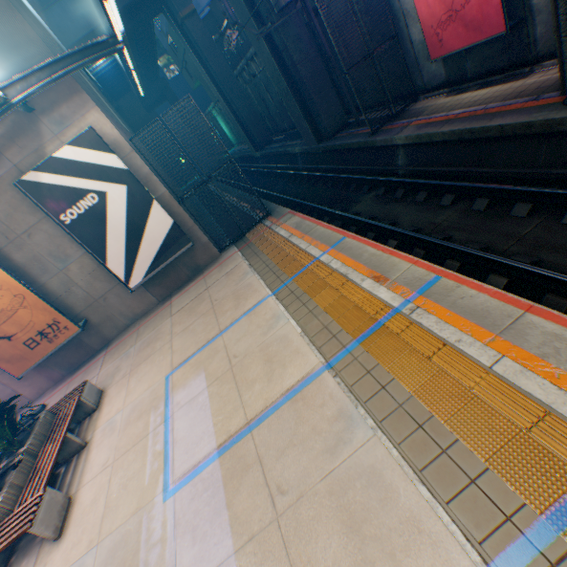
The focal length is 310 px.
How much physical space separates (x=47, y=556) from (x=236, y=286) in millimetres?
6521

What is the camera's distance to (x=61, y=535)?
537cm

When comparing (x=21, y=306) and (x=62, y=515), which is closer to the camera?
(x=62, y=515)

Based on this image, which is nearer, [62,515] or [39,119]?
[62,515]

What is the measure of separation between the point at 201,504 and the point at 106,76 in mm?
47459

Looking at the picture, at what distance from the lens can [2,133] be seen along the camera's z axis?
341 inches

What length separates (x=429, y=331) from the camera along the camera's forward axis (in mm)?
4352

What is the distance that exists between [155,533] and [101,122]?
1052cm

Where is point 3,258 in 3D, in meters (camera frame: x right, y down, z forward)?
(-8.95, -0.80, 9.70)

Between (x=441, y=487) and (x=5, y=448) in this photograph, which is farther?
(x=5, y=448)

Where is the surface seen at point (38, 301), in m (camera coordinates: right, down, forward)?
(-7.80, 0.58, 9.68)

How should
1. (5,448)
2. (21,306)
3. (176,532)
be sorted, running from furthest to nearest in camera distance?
(21,306) → (5,448) → (176,532)

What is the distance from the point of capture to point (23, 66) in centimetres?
833

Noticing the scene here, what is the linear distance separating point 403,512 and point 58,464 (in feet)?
25.9

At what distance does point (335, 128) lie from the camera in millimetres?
16045

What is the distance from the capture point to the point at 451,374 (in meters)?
3.73

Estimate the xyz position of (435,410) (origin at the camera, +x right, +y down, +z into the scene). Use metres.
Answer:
(1.75, 1.46, 3.54)

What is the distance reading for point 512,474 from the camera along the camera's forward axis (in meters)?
2.79

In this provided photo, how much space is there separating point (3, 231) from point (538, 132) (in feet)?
48.6

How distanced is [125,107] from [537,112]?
58372 millimetres

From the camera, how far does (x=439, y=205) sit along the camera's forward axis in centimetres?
865

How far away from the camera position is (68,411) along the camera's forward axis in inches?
297

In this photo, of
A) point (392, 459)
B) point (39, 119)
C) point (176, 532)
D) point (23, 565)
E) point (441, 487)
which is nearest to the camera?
point (441, 487)
